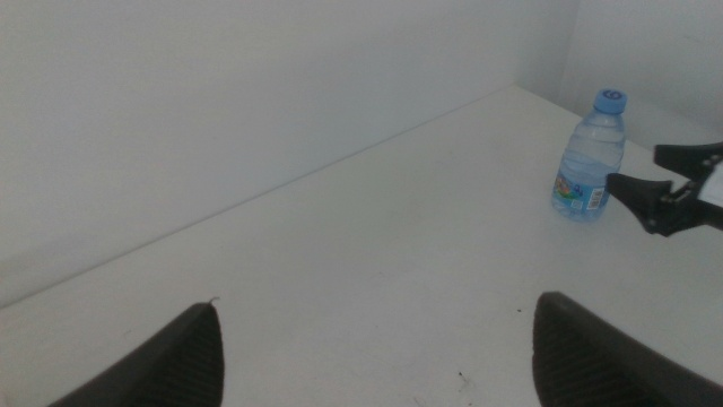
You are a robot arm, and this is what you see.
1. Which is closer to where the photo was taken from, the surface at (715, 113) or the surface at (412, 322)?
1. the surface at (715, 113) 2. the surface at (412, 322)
2
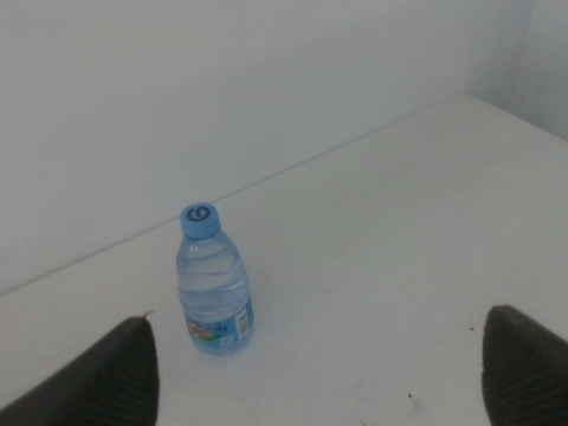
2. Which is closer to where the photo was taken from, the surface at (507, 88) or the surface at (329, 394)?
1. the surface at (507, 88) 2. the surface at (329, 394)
2
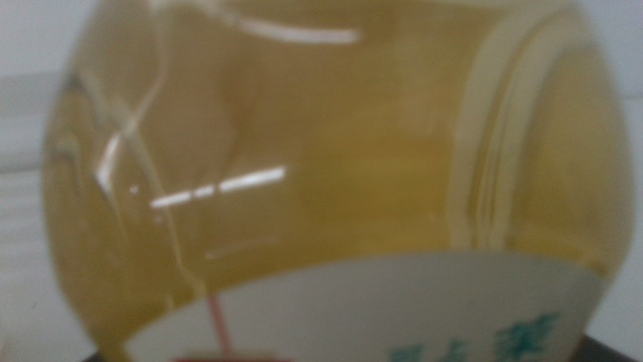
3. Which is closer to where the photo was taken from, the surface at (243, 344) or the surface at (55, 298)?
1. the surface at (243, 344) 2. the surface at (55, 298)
1
